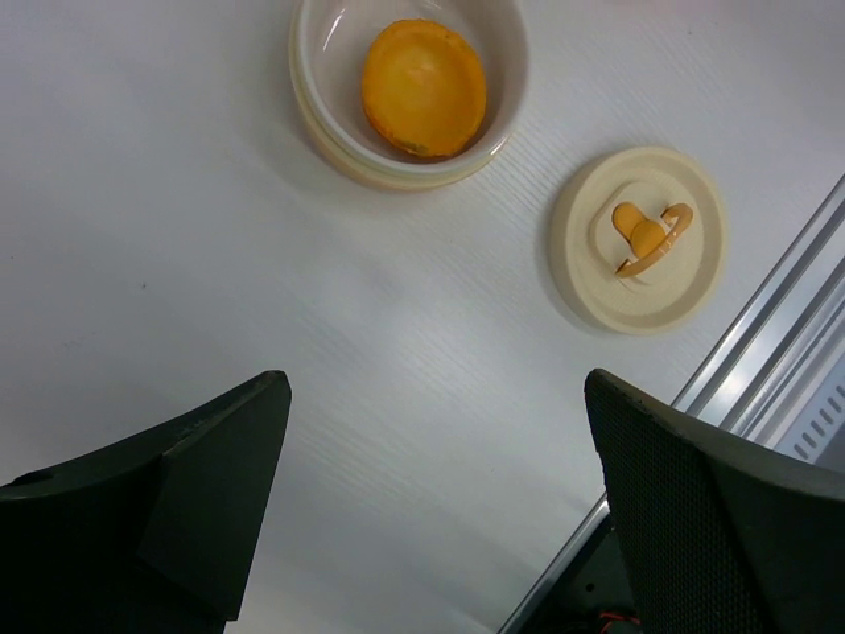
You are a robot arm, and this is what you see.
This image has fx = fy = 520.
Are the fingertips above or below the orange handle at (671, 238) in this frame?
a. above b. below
b
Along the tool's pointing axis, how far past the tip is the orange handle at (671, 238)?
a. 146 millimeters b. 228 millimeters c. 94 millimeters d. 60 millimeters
a
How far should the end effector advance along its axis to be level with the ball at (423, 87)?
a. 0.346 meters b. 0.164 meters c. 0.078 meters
b
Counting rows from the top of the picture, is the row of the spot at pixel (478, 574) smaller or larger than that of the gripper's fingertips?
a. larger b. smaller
a
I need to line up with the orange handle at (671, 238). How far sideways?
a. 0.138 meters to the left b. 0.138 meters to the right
b
